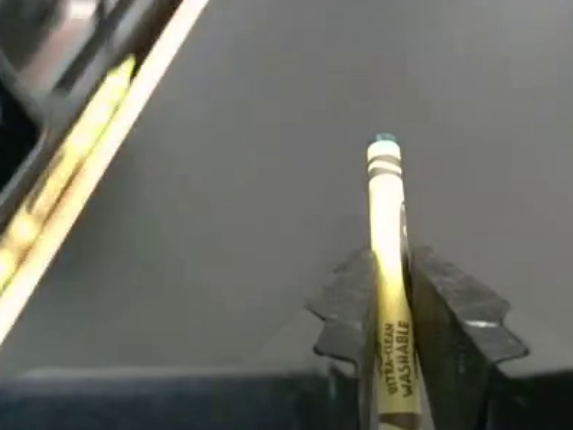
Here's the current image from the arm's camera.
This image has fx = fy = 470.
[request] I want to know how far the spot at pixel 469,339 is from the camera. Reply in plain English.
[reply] The spot at pixel 469,339 appears at a camera distance of 6.3 cm.
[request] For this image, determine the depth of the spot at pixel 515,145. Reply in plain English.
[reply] The spot at pixel 515,145 is at a depth of 16.6 cm.
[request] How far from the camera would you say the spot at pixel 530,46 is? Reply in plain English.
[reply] The range from the camera to the spot at pixel 530,46 is 19.1 cm.
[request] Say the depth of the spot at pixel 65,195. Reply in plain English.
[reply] The z-distance from the camera to the spot at pixel 65,195 is 15.6 cm.
